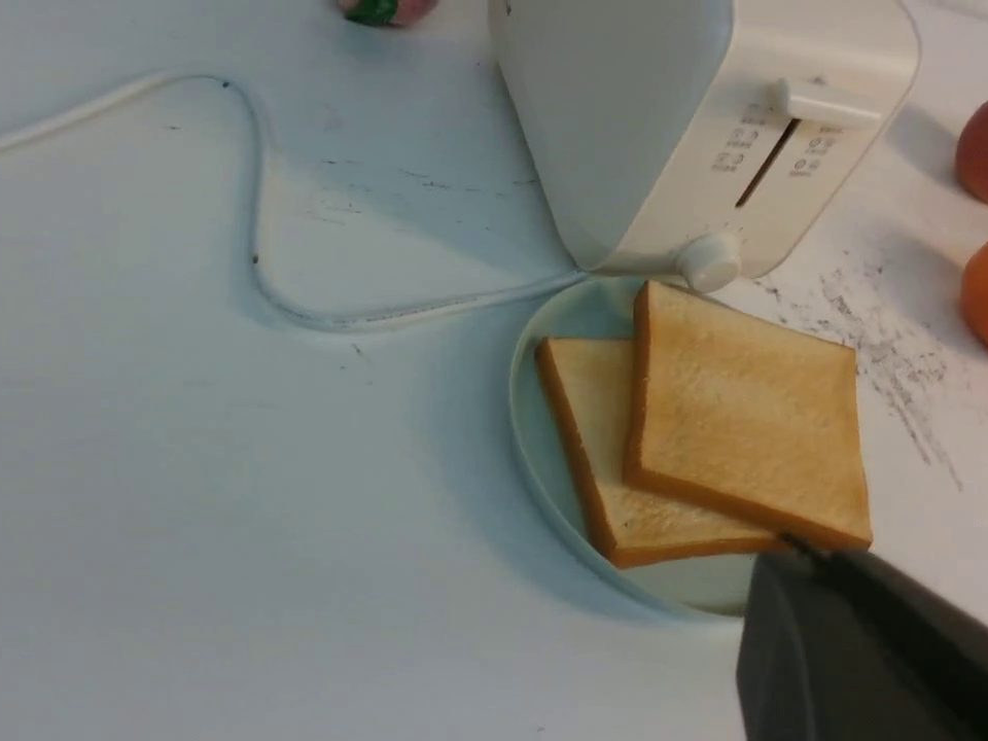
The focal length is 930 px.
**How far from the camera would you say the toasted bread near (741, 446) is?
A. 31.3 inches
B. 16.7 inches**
B

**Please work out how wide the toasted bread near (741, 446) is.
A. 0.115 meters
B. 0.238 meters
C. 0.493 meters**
A

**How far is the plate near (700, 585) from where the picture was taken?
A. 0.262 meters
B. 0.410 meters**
B

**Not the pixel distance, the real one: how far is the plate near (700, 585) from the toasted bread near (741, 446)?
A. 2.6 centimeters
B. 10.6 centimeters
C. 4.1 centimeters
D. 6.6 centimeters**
D

